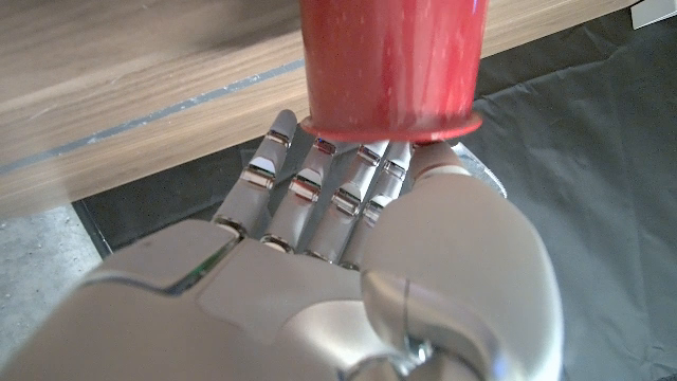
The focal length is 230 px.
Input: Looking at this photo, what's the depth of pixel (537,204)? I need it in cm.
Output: Approx. 53.9 centimeters.
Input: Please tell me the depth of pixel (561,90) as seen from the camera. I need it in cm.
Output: Approx. 51.5 centimeters.
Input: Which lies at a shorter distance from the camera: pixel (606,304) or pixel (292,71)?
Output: Pixel (292,71).
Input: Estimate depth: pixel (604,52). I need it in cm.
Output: Approx. 51.1 centimeters.
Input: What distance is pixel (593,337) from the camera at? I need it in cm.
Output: Approx. 58.0 centimeters.
